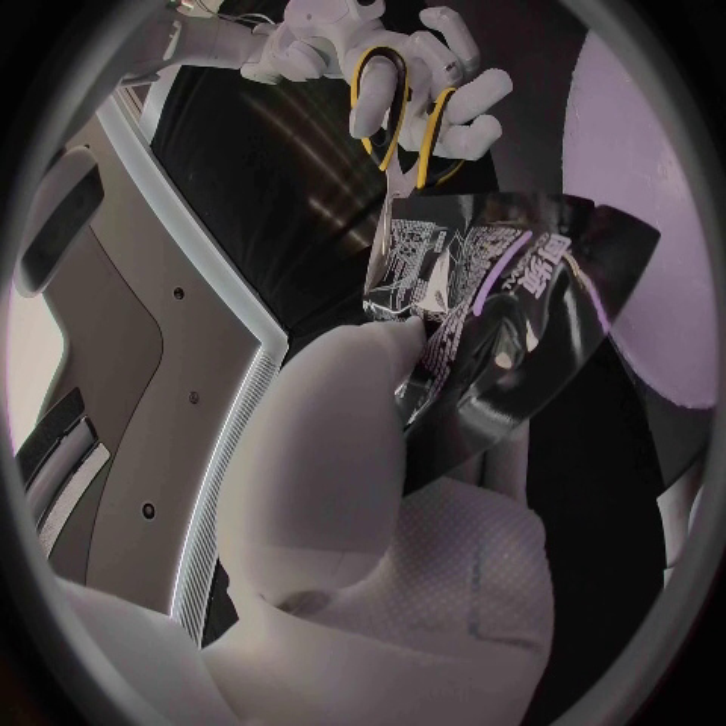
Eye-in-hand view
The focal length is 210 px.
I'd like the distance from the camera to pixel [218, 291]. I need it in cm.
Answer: 121.9
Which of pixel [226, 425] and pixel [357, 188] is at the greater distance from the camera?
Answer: pixel [226, 425]
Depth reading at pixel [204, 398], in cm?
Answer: 107.4
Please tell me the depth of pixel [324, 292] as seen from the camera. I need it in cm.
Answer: 146.8
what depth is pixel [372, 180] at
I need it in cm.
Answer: 97.9
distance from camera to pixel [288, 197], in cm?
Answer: 104.1
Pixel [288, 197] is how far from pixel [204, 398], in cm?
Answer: 114.0
